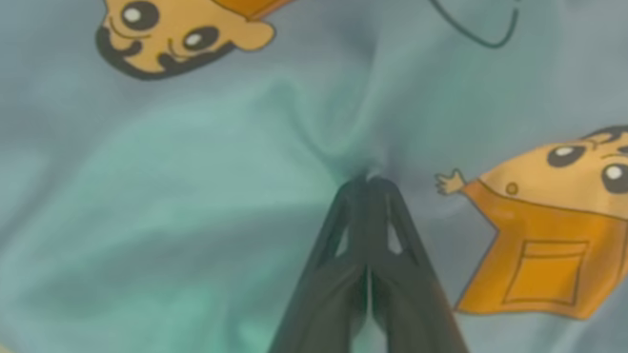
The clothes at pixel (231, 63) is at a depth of 9 cm.
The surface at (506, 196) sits 9 cm from the camera.
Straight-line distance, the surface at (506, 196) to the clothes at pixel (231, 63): 6 cm.
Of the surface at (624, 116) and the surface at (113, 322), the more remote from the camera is the surface at (113, 322).
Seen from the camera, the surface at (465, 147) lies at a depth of 9 cm.
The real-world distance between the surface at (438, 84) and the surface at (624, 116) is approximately 4 cm.
